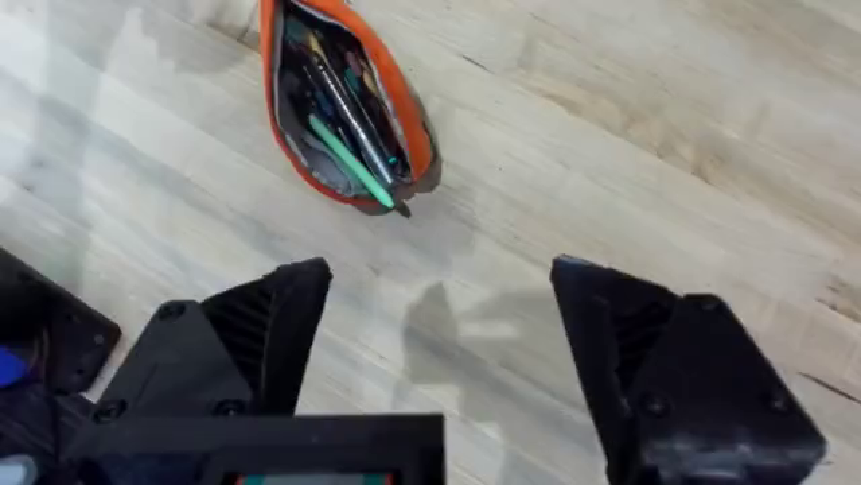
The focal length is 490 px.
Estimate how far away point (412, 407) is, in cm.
42.9
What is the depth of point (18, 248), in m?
0.48
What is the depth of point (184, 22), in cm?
48.3
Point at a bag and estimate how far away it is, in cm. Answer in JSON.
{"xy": [341, 115], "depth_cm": 41.5}
